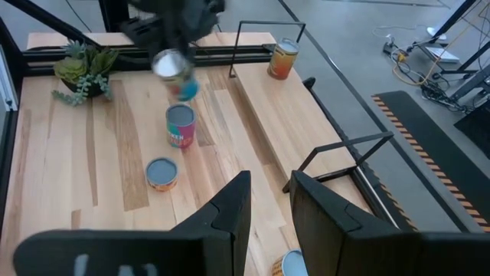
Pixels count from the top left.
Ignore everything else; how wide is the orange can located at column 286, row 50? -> approx. 6.3 centimeters
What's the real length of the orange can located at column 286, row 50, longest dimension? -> approx. 11.6 centimeters
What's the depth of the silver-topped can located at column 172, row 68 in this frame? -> approx. 47.1 centimeters
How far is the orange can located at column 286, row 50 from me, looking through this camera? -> approx. 67.7 centimeters
